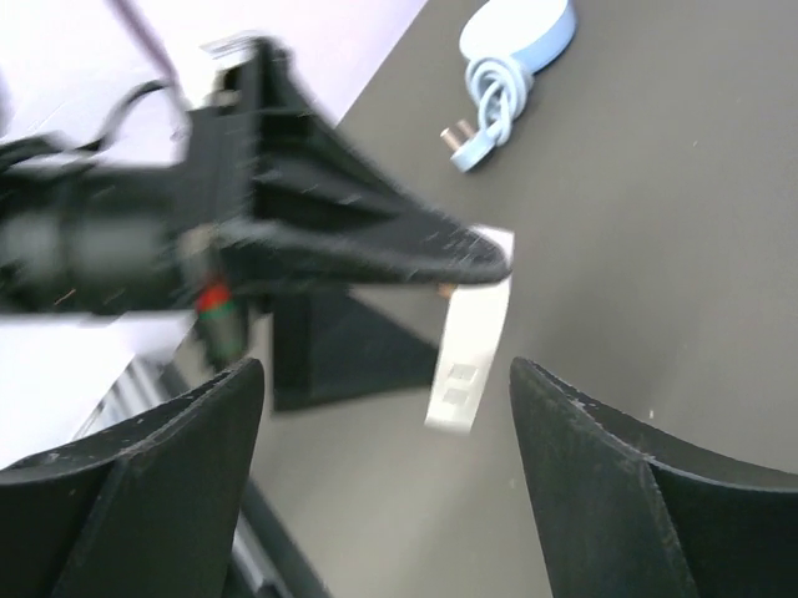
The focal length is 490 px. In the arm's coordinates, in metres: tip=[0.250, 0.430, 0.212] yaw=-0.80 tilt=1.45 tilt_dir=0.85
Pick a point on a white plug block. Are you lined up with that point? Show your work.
White plug block: pixel (471, 343)
Where the gripper would land if lowered straight down: (442, 405)
Offset right in the picture ≈ 0.022 m
Offset up in the picture ≈ 0.010 m
Picture right, in the arm's axes = (cos(yaw), sin(yaw)) = (cos(-0.80), sin(-0.80)) = (0.697, -0.717)
Picture up, in the arm's axes = (-sin(yaw), cos(yaw)) = (0.717, 0.697)
Move = offset right * picture right + offset up * picture up = 0.022 * (0.697, -0.717) + 0.010 * (0.717, 0.697) = (0.023, -0.009) m
New position = tip + move = (0.250, 0.430) + (0.023, -0.009) = (0.273, 0.421) m
Distance to move = sqrt(0.023^2 + (-0.009)^2) = 0.025 m
Lined up (within 0.02 m)? 0.025 >= 0.02, so no
